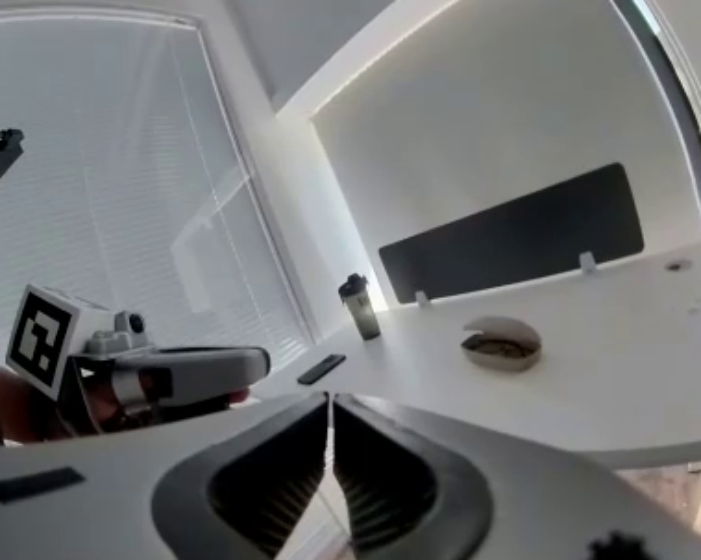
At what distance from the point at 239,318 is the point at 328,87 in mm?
1036

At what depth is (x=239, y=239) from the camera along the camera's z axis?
37.21 inches

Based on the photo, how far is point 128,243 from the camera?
2.235 ft

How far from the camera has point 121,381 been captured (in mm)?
139

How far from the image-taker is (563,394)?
0.35 metres

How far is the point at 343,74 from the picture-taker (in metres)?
1.00

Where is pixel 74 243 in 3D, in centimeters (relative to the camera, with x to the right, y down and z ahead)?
(-76.6, -8.5, 57.2)

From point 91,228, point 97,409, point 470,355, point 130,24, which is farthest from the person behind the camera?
point 130,24

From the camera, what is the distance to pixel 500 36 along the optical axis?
0.69 metres

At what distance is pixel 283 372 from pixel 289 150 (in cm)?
92.5

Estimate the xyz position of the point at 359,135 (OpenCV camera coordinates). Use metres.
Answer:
(0.046, -0.620, 1.109)

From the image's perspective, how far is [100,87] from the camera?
630 mm

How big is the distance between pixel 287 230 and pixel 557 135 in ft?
3.37

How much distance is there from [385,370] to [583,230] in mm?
630

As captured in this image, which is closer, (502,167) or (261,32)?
(502,167)

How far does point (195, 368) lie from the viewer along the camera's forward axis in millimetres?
157

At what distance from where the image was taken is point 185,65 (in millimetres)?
866

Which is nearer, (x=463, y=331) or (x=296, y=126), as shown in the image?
(x=463, y=331)

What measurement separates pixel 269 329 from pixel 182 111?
35.34 inches

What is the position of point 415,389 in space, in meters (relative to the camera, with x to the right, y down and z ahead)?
(0.128, 0.217, 0.538)

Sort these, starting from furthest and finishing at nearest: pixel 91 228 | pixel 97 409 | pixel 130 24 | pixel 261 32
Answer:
1. pixel 261 32
2. pixel 130 24
3. pixel 91 228
4. pixel 97 409

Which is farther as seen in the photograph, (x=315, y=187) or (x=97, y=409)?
(x=315, y=187)

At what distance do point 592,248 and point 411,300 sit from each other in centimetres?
60.3
